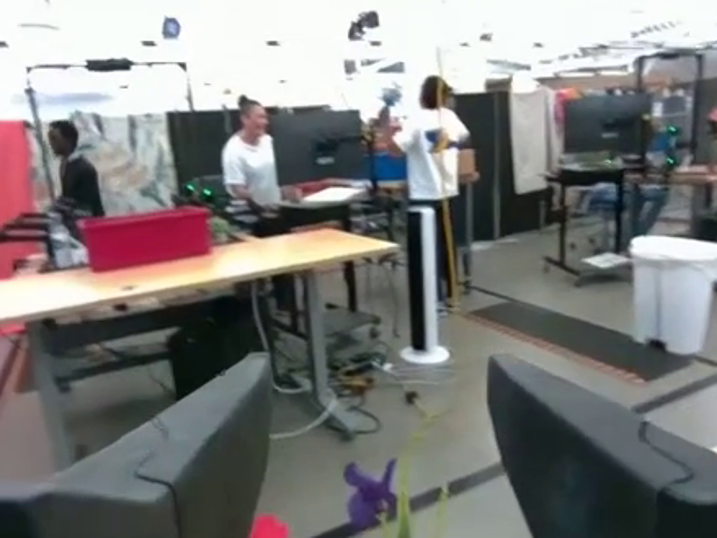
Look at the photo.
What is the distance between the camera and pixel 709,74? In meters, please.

4.72 metres.

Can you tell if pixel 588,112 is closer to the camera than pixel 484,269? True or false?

True.

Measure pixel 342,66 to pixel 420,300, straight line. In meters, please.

2.75 metres.

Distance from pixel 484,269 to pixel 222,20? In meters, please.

3.25 metres.

